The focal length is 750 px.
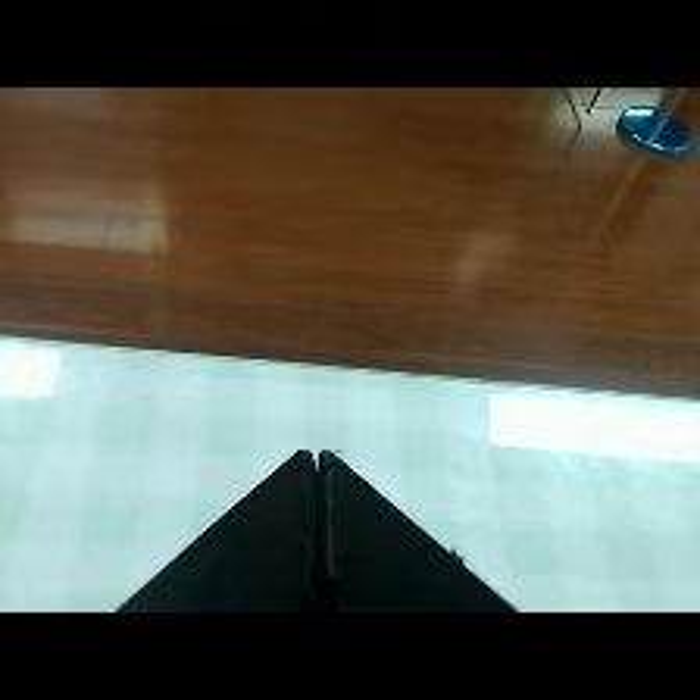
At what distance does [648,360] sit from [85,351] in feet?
1.645

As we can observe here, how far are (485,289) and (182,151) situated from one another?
1.137ft

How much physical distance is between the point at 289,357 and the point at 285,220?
173mm

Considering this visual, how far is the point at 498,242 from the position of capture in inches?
30.27

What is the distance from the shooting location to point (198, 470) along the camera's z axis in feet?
1.842

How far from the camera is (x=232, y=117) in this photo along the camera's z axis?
839 millimetres

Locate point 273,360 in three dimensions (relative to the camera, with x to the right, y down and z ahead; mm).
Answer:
(-45, -1, 637)

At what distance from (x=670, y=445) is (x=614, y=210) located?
0.307 metres

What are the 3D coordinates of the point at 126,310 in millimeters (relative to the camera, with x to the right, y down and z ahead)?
(-172, -44, 647)

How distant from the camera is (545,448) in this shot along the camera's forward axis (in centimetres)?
61.6

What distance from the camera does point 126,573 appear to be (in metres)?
0.505

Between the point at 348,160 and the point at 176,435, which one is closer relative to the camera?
the point at 176,435

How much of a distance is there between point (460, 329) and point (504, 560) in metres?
0.222

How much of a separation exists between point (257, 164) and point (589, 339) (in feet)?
1.250

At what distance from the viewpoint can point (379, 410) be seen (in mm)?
618

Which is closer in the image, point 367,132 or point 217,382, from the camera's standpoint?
point 217,382

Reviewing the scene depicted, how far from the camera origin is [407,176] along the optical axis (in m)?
0.815

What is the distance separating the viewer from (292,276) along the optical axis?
2.294 ft

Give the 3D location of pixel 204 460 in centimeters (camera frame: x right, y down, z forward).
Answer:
(-9.2, 7.5, 56.7)

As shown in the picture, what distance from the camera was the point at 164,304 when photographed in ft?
2.157
